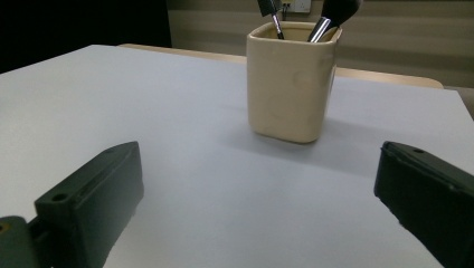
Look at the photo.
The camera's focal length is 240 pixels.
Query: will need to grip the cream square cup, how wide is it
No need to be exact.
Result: 8 cm
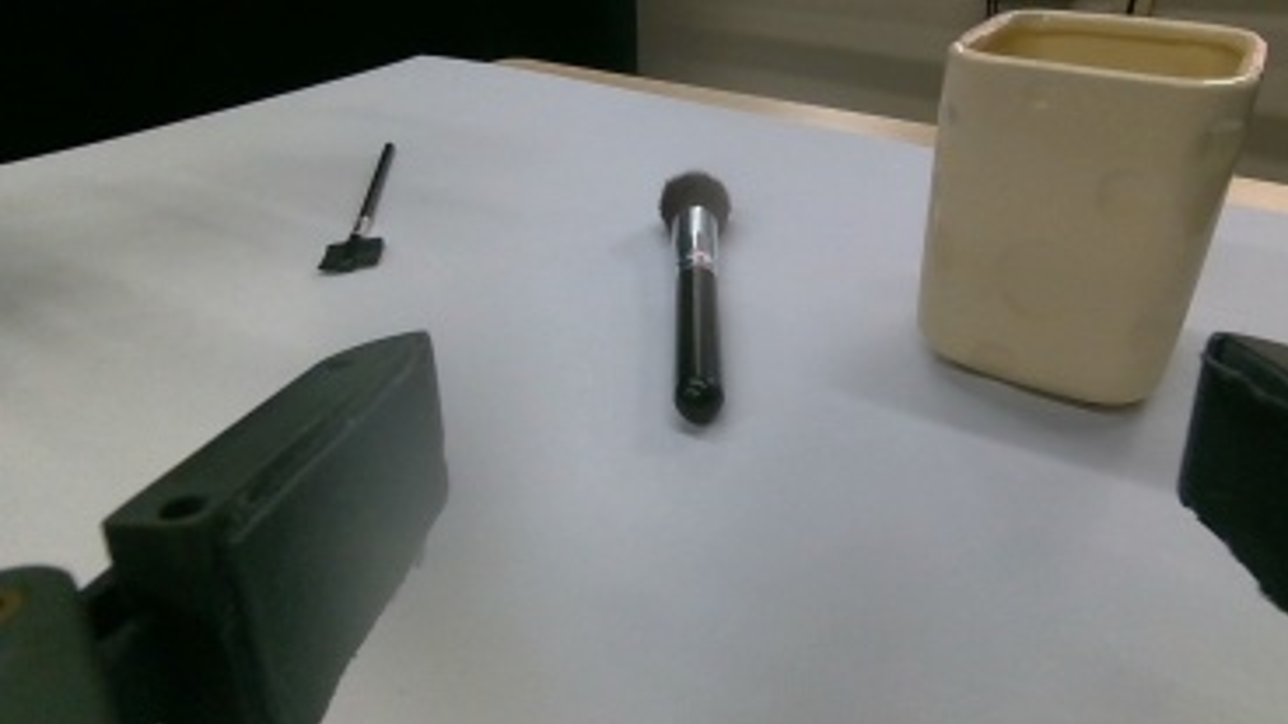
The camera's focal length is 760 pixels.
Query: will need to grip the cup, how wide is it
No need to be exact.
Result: 8 cm
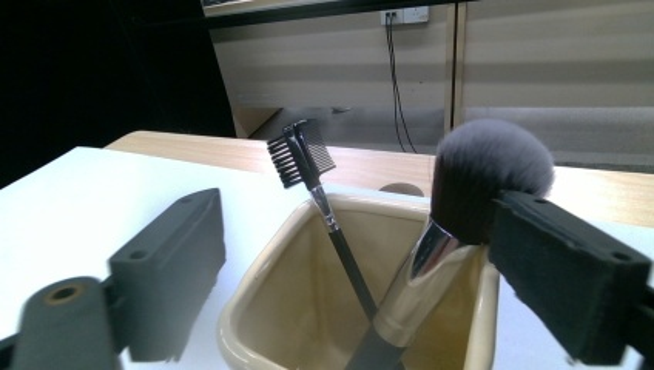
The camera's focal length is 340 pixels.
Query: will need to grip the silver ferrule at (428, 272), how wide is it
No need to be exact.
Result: 2 cm
